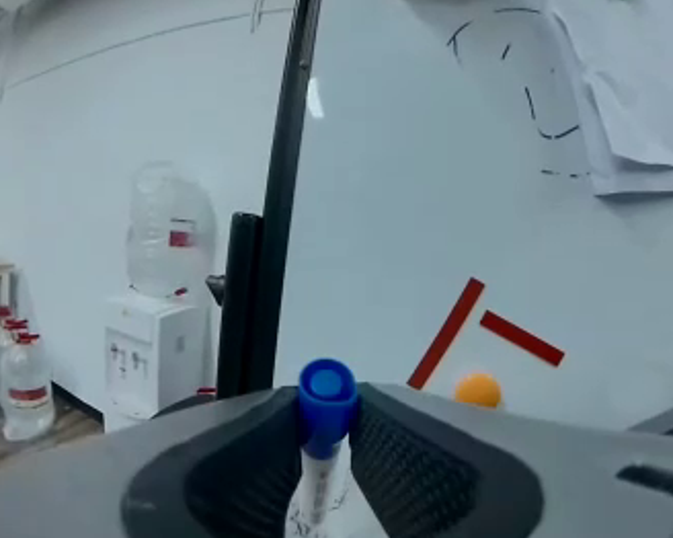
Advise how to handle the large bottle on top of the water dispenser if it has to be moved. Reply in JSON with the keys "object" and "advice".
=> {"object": "large water bottle", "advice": "Support it with a firm two-handed grip, keep it upright once lifted off, and watch for spills."}
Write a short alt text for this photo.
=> Gripper holding a marker near a whiteboard
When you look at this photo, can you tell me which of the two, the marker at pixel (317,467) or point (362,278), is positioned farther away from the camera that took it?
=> point (362,278)
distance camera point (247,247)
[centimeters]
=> 20.1
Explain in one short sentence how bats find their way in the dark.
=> Many bats use echolocation, making calls and listening for the echoes.
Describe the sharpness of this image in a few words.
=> Somewhat soft and slightly blurry
